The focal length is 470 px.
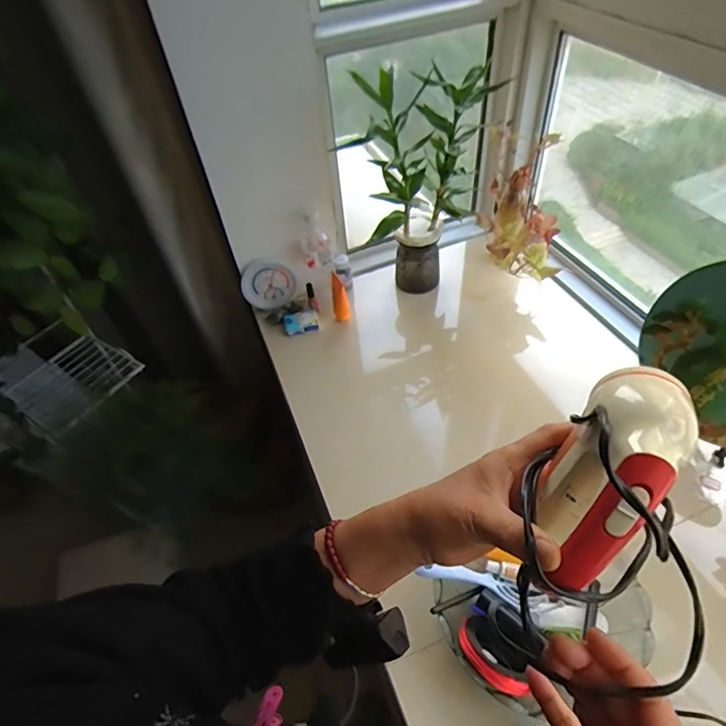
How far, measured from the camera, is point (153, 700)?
23.7 cm

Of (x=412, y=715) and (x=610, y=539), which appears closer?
(x=610, y=539)

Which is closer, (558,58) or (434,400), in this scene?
(558,58)

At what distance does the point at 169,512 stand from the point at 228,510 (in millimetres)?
149

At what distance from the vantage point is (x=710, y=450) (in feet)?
2.631

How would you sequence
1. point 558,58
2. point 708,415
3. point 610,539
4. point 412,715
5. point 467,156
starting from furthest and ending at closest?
point 467,156, point 558,58, point 708,415, point 412,715, point 610,539

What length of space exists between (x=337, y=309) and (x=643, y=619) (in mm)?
762

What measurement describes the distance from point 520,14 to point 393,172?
1.308 feet

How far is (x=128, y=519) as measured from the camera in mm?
1296

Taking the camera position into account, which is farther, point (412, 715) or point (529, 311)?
point (529, 311)

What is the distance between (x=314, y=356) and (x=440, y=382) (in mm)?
495

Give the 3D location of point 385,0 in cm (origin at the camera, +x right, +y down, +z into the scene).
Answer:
(4.2, -68.8, 89.8)

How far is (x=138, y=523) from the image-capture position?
1.281 m

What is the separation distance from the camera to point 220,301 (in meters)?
1.327

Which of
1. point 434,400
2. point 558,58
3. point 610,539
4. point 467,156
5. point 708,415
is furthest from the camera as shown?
point 434,400

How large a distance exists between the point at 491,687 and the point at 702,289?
0.658m

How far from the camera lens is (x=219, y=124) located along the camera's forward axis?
2.883 feet

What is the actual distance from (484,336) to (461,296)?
6.74 inches

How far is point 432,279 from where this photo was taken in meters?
1.103

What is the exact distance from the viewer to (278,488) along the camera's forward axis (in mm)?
1332

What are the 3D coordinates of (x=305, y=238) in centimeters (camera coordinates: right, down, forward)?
(-12.2, -26.5, 100.9)

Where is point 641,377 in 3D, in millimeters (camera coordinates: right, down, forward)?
(165, 8, 280)

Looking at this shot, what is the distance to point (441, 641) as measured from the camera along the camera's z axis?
63.0 cm
